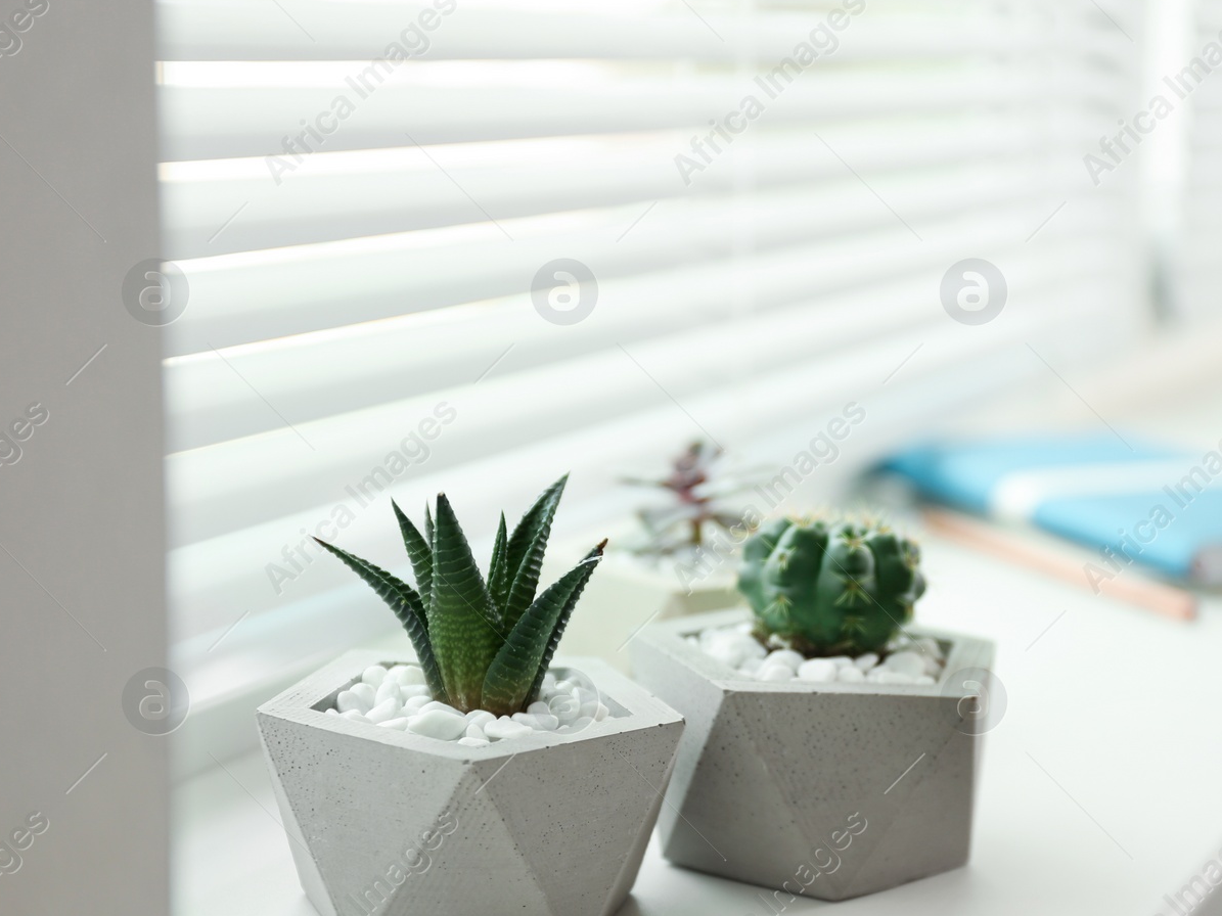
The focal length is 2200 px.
Edge to edge, the aloe-like succulent located at (478, 609) spans 57 mm.
Of the blue notebook located at (1170, 508) and the aloe-like succulent located at (478, 609), the more remote from the camera is the blue notebook.
From one end to the other, the round green cactus located at (831, 584) is roughly 47 mm.
